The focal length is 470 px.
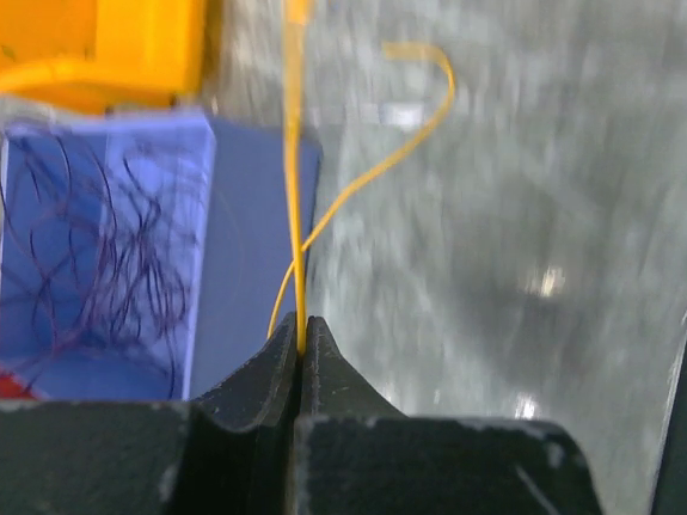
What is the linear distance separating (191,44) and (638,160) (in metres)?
0.234

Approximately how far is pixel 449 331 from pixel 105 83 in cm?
22.9

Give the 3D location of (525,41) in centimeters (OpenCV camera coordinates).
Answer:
(7.2, -8.5, 18.8)

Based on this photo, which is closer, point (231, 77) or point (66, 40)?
point (231, 77)

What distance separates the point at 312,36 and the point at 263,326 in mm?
155

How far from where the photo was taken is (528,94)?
0.615ft

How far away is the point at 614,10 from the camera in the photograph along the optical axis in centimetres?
17.1

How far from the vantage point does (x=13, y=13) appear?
1.093 feet

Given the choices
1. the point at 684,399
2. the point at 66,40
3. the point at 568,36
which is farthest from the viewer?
the point at 66,40

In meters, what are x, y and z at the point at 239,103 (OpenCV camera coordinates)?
(-0.063, -0.093, 0.283)

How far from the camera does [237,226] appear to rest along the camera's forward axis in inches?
8.02

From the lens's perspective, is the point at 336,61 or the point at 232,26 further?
the point at 232,26

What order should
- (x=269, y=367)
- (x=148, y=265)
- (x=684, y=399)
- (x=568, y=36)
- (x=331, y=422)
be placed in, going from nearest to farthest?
(x=331, y=422), (x=269, y=367), (x=684, y=399), (x=568, y=36), (x=148, y=265)

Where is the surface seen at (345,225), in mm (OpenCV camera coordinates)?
(1, -16, 237)

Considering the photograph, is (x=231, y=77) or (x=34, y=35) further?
(x=34, y=35)

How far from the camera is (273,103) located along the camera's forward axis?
0.267m

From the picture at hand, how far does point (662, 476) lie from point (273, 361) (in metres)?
0.148

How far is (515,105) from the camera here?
7.49 inches

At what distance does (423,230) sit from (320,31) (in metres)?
0.122

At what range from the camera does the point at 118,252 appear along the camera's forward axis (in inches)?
13.82

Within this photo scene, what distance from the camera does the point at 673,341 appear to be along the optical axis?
160 mm

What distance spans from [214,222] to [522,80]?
0.136 m

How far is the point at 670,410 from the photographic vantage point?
160mm
